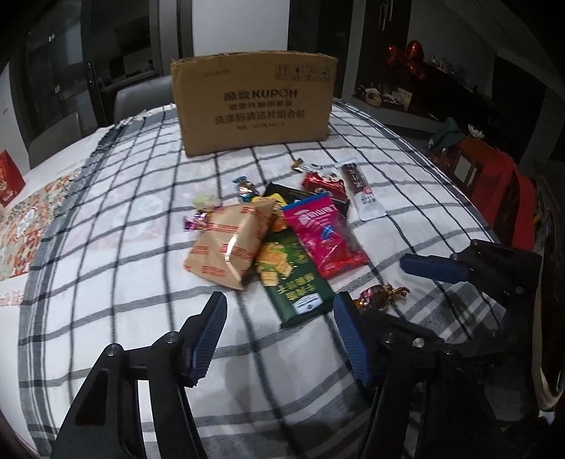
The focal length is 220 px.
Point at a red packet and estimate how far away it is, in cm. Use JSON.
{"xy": [322, 231], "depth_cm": 18.1}
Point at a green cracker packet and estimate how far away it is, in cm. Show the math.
Position in the image: (299, 293)
Endpoints: (264, 287), (314, 265)
Size in pixels = sqrt((314 - 264)^2 + (287 - 265)^2) = 55 px
Real size ≈ 4.3 cm
Distance = focal length * real size / size in pixels = 220 * 4.3 / 55 = 17.2 cm
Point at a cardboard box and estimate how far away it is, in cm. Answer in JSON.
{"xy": [238, 99], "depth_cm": 24.8}
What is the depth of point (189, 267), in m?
0.177
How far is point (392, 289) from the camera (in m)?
0.163
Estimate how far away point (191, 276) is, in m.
0.175
